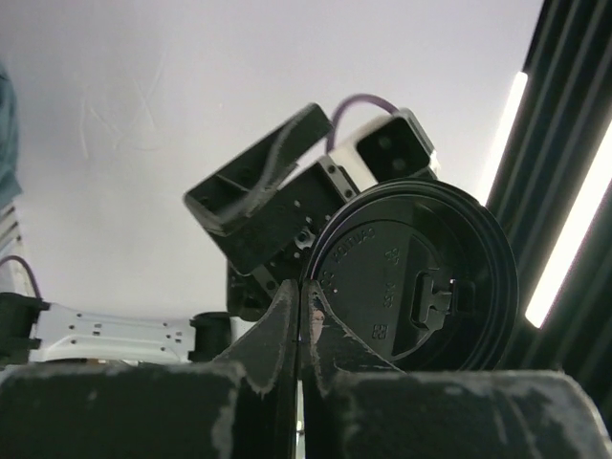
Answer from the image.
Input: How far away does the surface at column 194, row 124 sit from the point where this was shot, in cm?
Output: 73 centimeters
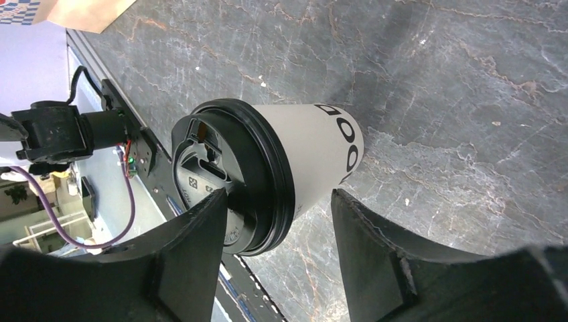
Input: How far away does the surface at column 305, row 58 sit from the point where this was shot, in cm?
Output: 24 centimeters
